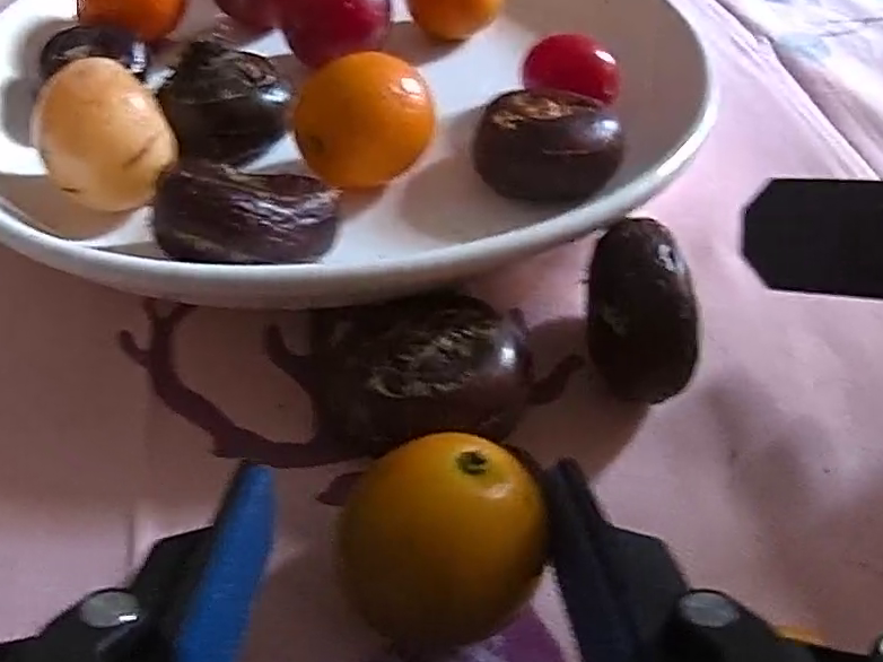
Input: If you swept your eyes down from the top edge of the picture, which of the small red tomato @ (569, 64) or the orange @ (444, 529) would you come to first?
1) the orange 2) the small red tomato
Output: 2
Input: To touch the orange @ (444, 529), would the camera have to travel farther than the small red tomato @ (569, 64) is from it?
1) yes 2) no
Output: 2
